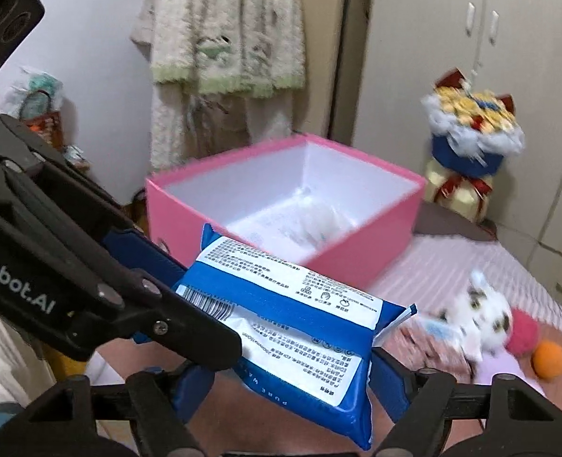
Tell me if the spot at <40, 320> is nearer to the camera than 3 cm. no
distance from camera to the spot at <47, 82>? about 106.5 cm
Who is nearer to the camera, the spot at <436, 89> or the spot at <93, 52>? the spot at <436, 89>
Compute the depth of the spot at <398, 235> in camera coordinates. about 42.0 cm
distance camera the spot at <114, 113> about 144.9 cm
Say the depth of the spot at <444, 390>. about 7.8 cm
